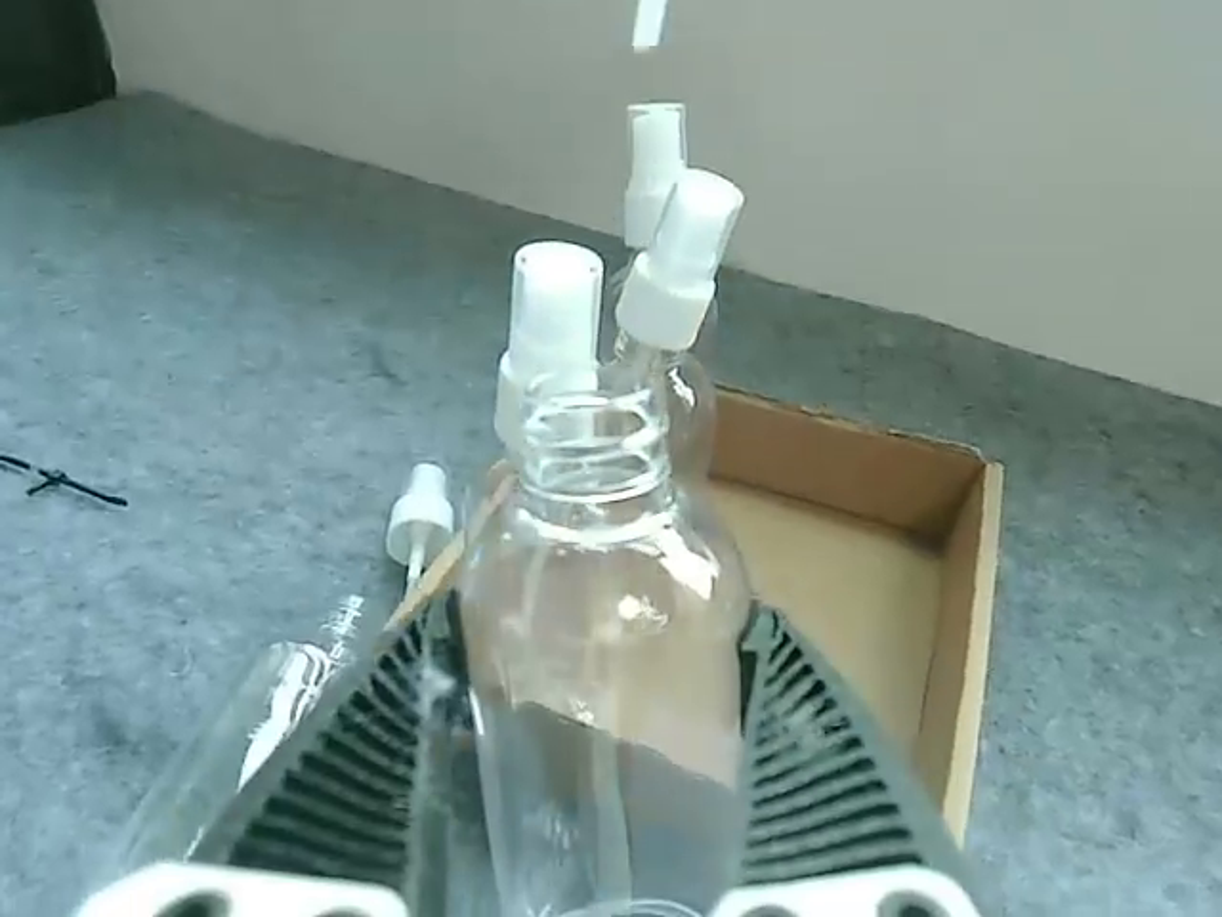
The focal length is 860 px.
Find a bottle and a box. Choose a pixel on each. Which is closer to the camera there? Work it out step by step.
Bottle: at (604, 593), depth ≈ 11.4 cm
Box: at (863, 526), depth ≈ 33.1 cm
Compare the depths: 11.4 < 33.1
Answer: bottle
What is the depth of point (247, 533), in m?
0.311
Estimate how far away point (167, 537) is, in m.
0.307
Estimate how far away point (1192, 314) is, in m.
0.398
